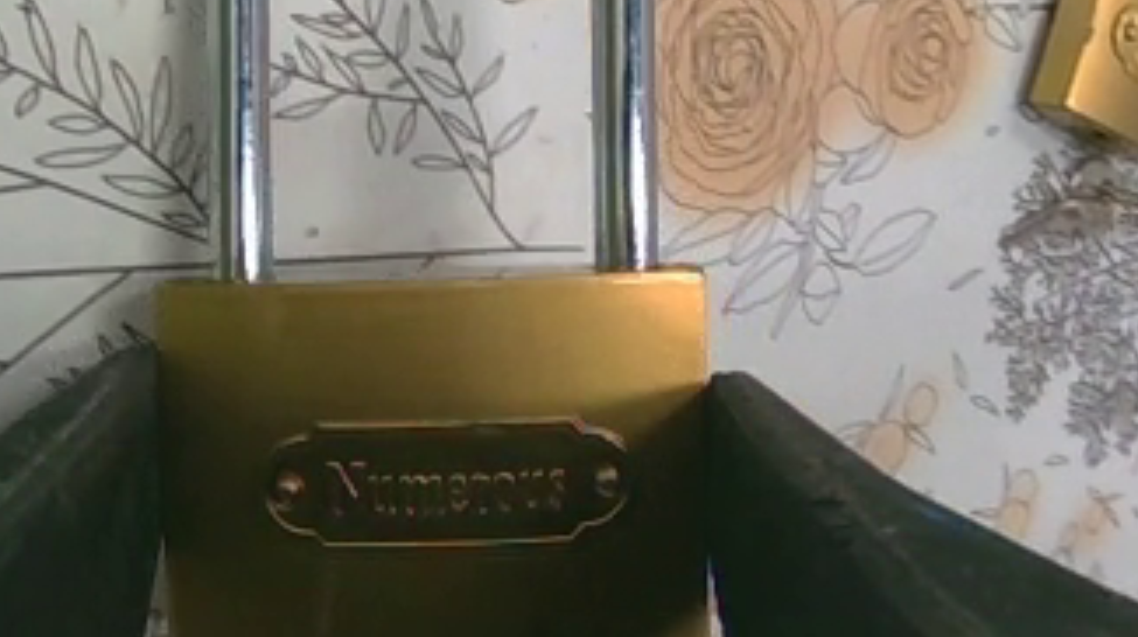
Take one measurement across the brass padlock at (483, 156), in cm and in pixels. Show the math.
Physical size ~ 4.5 cm
Edges: (220, 160), (654, 155)
Size in the image = sqrt((654 - 220)**2 + (160 - 155)**2) = 434 px
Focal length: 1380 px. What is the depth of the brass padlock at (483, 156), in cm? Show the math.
Distance from the camera = focal length * physical size / size in the image = 1380 * 4.5 / 434 = 14.3 cm
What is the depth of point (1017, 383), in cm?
25.4
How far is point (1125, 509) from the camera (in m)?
0.287
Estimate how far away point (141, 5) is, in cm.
14.4
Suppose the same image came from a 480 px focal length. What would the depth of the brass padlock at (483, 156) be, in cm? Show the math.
Distance from the camera = focal length * physical size / size in the image = 480 * 4.5 / 434 = 5.0 cm
